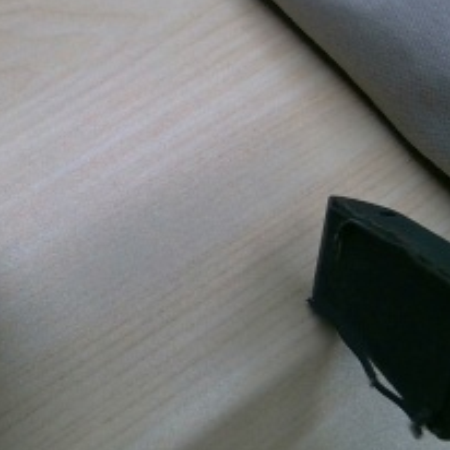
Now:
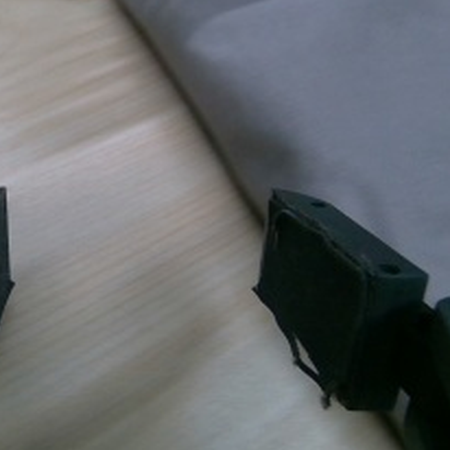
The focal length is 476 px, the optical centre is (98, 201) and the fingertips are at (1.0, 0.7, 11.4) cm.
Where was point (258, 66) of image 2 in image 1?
[426, 7]
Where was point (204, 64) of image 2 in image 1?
[355, 16]
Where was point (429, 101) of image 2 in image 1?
out of view
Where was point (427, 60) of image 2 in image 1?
out of view
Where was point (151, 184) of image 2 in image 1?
[308, 157]
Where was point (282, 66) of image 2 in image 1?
out of view
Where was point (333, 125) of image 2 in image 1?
out of view
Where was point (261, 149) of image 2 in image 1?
[442, 101]
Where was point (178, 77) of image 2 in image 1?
[315, 40]
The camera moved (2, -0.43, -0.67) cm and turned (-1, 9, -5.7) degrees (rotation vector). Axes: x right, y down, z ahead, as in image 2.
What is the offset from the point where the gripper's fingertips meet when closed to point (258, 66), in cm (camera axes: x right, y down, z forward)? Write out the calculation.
In image 1: (426, 7)
Lens distortion: small
Without the rotation = (426, 7) rotated by (1, -9, 5.7) degrees = (343, 43)
Parallax in x = 343 - 258 = 85 px
Pixels from centre = 343 - 98 = 245 px
Depth = (focal length * move right - pixels from centre * move ahead) / parallax = (476 * 2 - 245 * (-0.67)) / 85 = (952 - (-164.15)) / 85 = 1116.15 / 85 = 13.1 cm
Right of the camera = (x - centre x) * depth / focal length = (258 - 98) * 13.1 / 476 = 4.4 cm
Down from the camera = (y - centre y) * depth / focal length = (66 - 201) * 13.1 / 476 = -3.7 cm
From the fingertips = (right, down, depth) - fingertips = (4.4, -3.7, 13.1) - (1.0, 0.7, 11.4) = (3.4, -4.4, 1.7) cm
Is that point where the fingertips would close? no
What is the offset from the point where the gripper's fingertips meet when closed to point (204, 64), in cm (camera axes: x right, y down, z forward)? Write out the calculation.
In image 1: (355, 16)
Lens distortion: small
Without the rotation = (355, 16) rotated by (1, -9, 5.7) degrees = (283, 41)
Parallax in x = 283 - 204 = 79 px
Pixels from centre = 283 - 98 = 185 px
Depth = (focal length * move right - pixels from centre * move ahead) / parallax = (476 * 2 - 185 * (-0.67)) / 79 = (952 - (-123.95)) / 79 = 1075.95 / 79 = 13.6 cm
Right of the camera = (x - centre x) * depth / focal length = (204 - 98) * 13.6 / 476 = 3.0 cm
Down from the camera = (y - centre y) * depth / focal length = (64 - 201) * 13.6 / 476 = -3.9 cm
From the fingertips = (right, down, depth) - fingertips = (3.0, -3.9, 13.6) - (1.0, 0.7, 11.4) = (2.0, -4.6, 2.2) cm
Is that point where the fingertips would close? no
